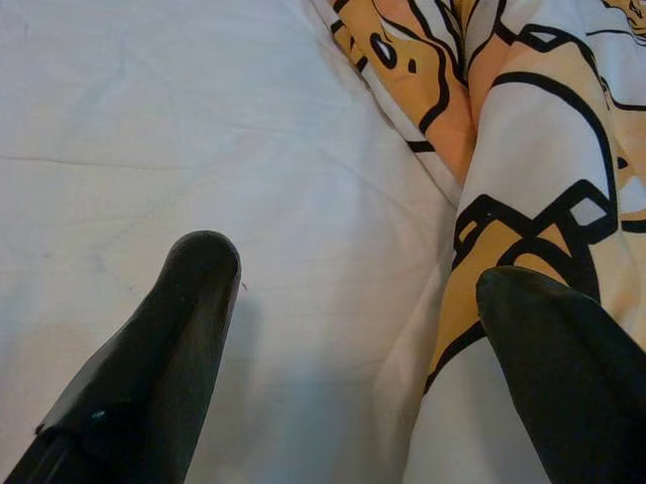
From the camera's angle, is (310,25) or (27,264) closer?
(27,264)

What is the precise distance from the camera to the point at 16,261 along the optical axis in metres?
0.15

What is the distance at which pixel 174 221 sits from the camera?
0.17m

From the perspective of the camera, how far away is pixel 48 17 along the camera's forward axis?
0.22m

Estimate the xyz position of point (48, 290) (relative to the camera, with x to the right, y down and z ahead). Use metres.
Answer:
(-0.098, 0.016, 0.146)

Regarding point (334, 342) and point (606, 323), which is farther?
point (334, 342)

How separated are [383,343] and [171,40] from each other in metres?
0.20

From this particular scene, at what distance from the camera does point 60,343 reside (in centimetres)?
13.8

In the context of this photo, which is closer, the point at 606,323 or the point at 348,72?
the point at 606,323

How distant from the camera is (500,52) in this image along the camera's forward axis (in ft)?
0.68

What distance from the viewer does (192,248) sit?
9.0cm

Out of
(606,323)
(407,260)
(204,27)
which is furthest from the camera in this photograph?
(204,27)

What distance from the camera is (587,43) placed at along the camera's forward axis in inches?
7.52

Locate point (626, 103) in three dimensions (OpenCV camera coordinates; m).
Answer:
(0.193, -0.091, 0.262)

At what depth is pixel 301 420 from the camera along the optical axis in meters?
0.14

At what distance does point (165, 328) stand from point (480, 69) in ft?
0.72

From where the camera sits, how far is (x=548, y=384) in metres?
0.07

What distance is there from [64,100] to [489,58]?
0.697ft

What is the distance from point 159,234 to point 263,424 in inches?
3.32

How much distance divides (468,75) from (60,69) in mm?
217

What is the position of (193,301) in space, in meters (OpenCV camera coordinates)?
(-0.024, 0.010, 0.074)

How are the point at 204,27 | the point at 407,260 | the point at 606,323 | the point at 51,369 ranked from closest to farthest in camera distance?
the point at 606,323, the point at 51,369, the point at 407,260, the point at 204,27
